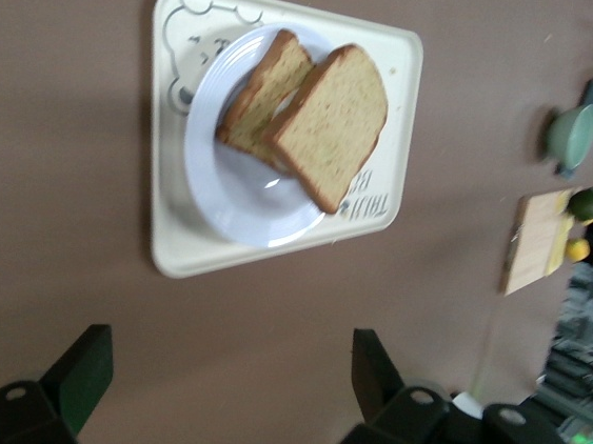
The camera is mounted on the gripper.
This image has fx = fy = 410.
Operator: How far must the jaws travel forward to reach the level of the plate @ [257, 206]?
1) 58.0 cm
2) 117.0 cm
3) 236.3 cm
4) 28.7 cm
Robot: 4
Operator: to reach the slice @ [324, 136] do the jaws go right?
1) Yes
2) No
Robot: 1
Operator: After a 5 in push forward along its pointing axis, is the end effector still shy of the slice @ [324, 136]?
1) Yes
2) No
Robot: 1
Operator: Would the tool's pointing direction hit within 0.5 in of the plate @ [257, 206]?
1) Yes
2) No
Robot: 2
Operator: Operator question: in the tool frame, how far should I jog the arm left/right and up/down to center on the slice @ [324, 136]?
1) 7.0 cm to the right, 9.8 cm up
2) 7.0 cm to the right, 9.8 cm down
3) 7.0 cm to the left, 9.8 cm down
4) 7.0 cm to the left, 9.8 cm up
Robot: 1
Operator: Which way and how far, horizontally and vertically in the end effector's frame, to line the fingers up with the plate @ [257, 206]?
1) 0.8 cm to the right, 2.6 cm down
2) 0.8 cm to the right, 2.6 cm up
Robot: 2
